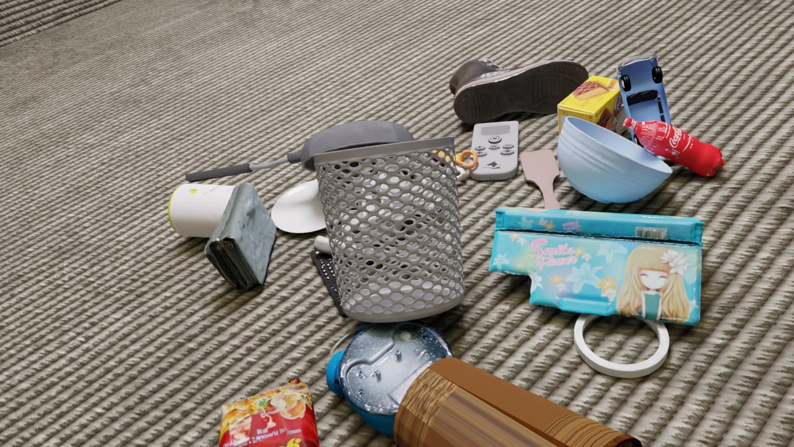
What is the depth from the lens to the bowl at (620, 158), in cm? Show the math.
Opposite edges: (562, 126), (670, 175)
Real size across the view ≈ 15.8 cm
Size in pixels = sqrt((670 - 562)^2 + (175 - 126)^2) = 119 px
Focal length ≈ 570 px
Distance = focal length * real size / size in pixels = 570 * 15.8 / 119 = 75.7 cm
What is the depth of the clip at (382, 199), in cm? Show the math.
Opposite edges: (327, 199), (453, 199)
Real size across the view ≈ 17.9 cm
Size in pixels = 453 - 327 = 126 px
Distance = focal length * real size / size in pixels = 570 * 17.9 / 126 = 81.0 cm
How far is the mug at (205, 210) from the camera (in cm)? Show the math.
Opposite edges: (169, 201), (229, 201)
Real size across the view ≈ 9.1 cm
Size in pixels = 229 - 169 = 60 px
Distance = focal length * real size / size in pixels = 570 * 9.1 / 60 = 86.5 cm
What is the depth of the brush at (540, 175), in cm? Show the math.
Opposite edges: (537, 150), (553, 209)
Real size across the view ≈ 8.9 cm
Size in pixels = sqrt((553 - 537)^2 + (209 - 150)^2) = 61 px
Distance = focal length * real size / size in pixels = 570 * 8.9 / 61 = 83.2 cm
